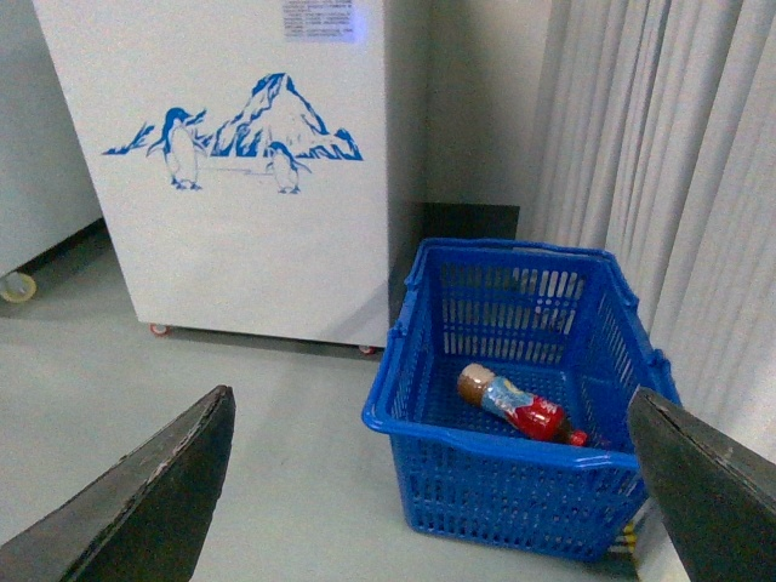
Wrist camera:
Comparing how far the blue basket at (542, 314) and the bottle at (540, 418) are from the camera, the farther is the blue basket.
